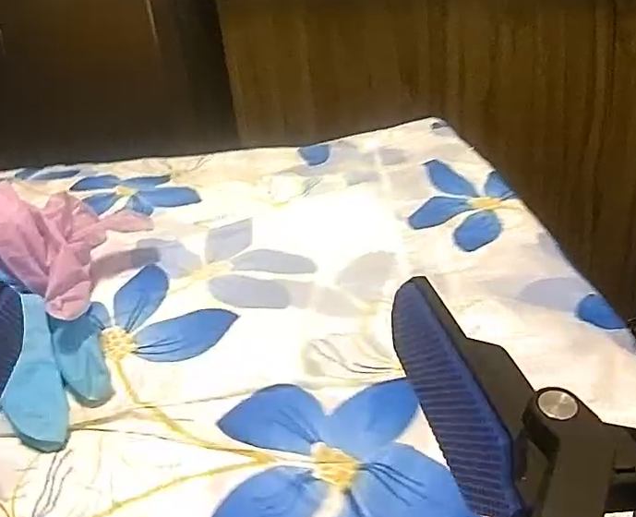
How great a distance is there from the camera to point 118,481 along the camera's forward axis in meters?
0.19

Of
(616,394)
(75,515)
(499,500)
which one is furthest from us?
(616,394)

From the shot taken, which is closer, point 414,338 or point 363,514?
point 414,338

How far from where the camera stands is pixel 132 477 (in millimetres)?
187

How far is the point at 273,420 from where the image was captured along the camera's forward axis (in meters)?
0.21

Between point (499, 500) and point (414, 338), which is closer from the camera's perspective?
point (499, 500)

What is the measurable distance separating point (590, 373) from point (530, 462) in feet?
0.58

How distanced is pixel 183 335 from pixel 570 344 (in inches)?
6.99

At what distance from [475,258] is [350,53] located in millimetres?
585

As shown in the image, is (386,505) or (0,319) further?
(386,505)

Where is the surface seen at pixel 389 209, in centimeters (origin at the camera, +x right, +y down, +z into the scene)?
(4.6, -3.1, 36.9)

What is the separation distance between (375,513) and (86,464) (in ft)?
0.34

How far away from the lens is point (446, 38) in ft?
2.46

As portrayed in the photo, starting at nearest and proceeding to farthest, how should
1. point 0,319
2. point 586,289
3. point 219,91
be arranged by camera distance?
point 0,319 → point 586,289 → point 219,91

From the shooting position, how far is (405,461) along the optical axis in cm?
19.7

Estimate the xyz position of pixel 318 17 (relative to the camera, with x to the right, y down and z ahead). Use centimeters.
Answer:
(0.8, -35.6, 79.9)

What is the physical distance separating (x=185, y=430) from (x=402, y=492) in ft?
0.27

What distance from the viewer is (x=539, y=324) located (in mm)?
260

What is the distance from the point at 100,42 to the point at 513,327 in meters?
0.79

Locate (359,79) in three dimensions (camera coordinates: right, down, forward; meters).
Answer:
(0.068, -0.266, 0.834)

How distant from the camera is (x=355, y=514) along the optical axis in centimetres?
17.9

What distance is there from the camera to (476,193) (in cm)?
37.5

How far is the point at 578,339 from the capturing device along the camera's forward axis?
0.25 metres
